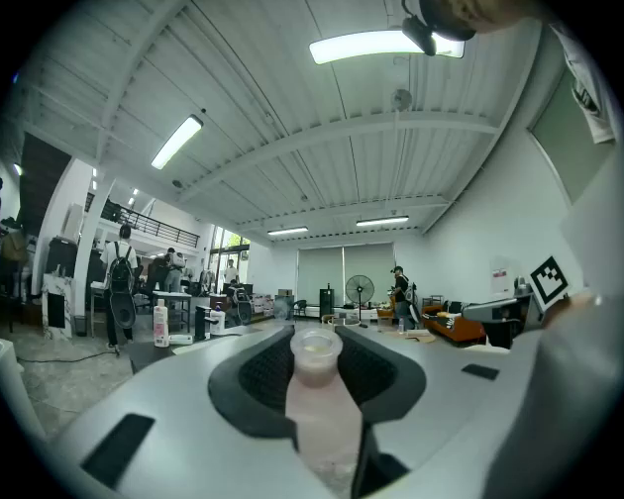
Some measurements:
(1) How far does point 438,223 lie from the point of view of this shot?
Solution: Roughly 3.60 meters.
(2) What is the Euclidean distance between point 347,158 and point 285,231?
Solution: Roughly 2.56 meters.
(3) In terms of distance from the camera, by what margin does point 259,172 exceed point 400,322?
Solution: Roughly 0.61 meters.
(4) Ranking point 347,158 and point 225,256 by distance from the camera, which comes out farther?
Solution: Point 225,256.
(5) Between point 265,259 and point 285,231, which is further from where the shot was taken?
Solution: Point 265,259.
